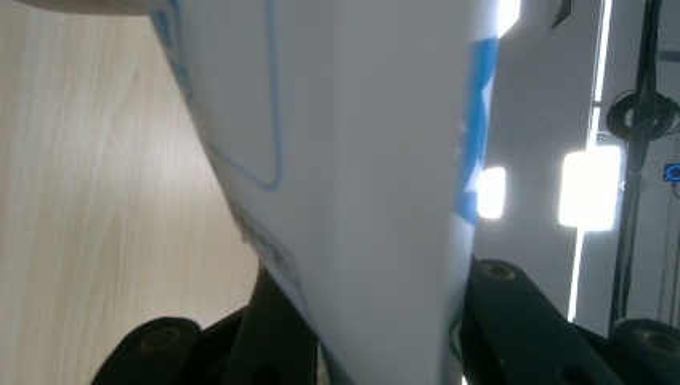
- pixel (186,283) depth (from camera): 11.6 inches.
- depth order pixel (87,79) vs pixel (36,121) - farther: Pixel (87,79).
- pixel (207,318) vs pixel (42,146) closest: Pixel (42,146).
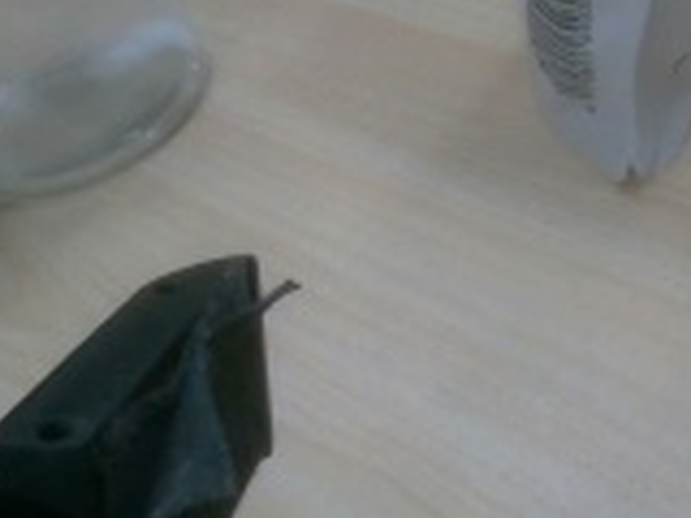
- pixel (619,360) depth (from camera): 7.3 inches.
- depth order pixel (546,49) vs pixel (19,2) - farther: Pixel (19,2).
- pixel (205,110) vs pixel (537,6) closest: Pixel (537,6).
